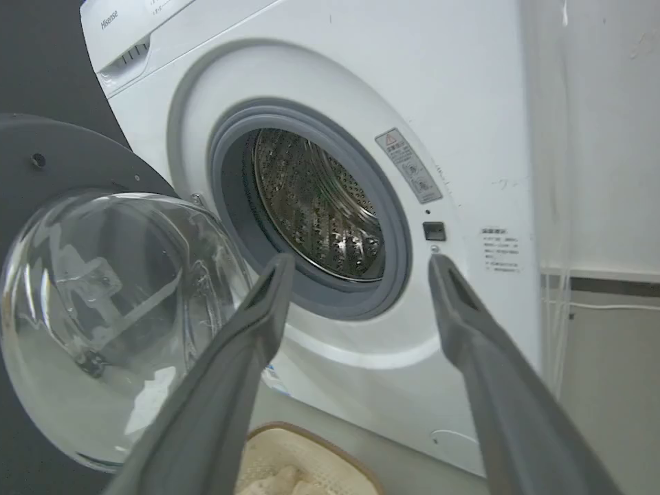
[request] What is the depth value of pixel (x=584, y=47)?
Options: 102.5 centimeters | 17.2 centimeters | 31.2 centimeters | 56.6 centimeters
[reply] 56.6 centimeters
[request] Determine whether pixel (x=328, y=264) is located at a distance greater than 200 centimeters from the camera.
Options: No | Yes
[reply] No
[request] Looking at this photo, is pixel (x=339, y=369) or pixel (x=387, y=155) farther from where the picture was taken?
Options: pixel (x=387, y=155) | pixel (x=339, y=369)
[reply] pixel (x=339, y=369)
[request] Camera-to-pixel (x=268, y=173) range?
Options: 60.3 centimeters | 37.2 centimeters | 97.8 centimeters
[reply] 60.3 centimeters
[request] From the camera, how far is pixel (x=388, y=291)?
Options: 245.9 centimeters | 77.1 centimeters | 43.1 centimeters | 137.7 centimeters
[reply] 43.1 centimeters
[request] From where this photo was taken, how far away is pixel (x=205, y=177)?
Options: 126.5 centimeters | 54.0 centimeters | 193.7 centimeters | 82.7 centimeters
[reply] 54.0 centimeters
